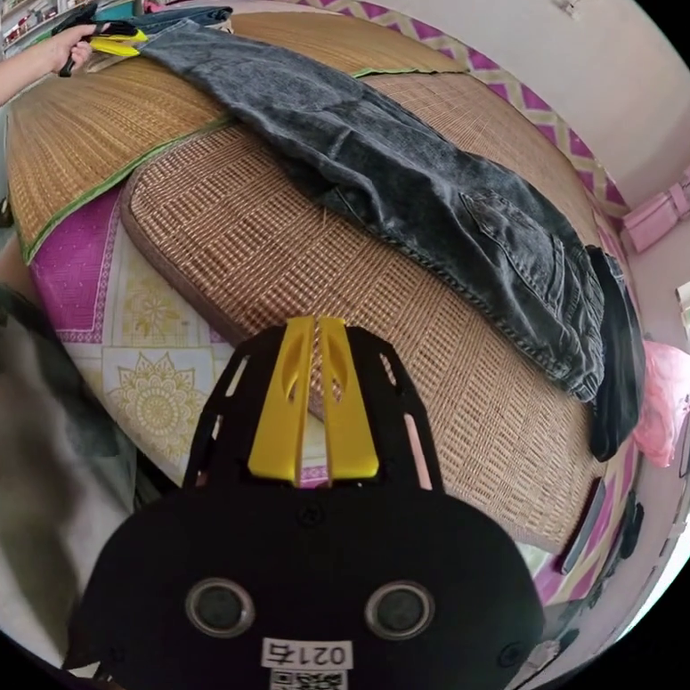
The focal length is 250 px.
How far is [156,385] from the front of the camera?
1.327ft

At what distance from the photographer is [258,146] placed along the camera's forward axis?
552 millimetres

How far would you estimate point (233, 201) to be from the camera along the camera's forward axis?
19.18 inches

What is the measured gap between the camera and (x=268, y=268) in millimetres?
496

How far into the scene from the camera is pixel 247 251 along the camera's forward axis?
487 mm
